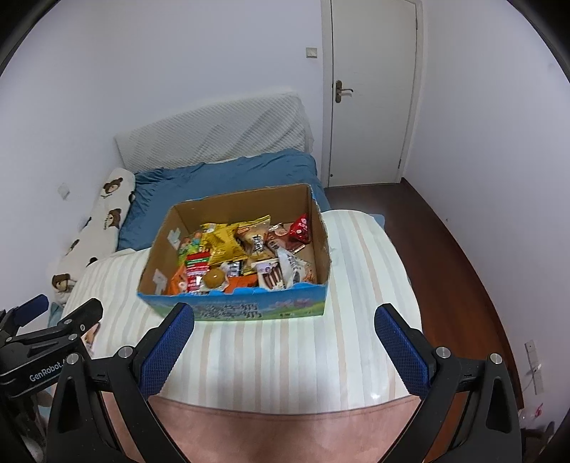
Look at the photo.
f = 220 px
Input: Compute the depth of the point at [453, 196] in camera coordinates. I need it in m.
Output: 1.345 meters
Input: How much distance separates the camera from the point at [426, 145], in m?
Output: 1.499 meters
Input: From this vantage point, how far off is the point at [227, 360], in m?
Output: 0.332 meters
